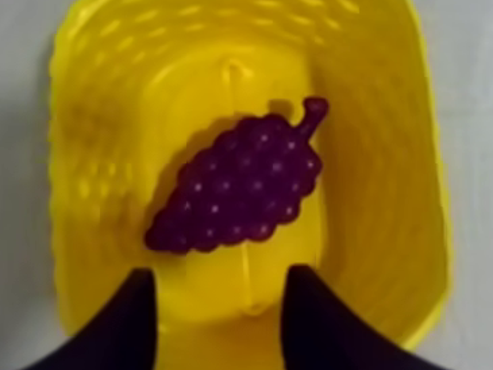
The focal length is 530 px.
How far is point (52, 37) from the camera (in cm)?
38.4
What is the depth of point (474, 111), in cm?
35.1
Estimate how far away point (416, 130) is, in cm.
25.3
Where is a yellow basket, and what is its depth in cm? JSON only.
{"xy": [234, 26], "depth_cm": 34.5}
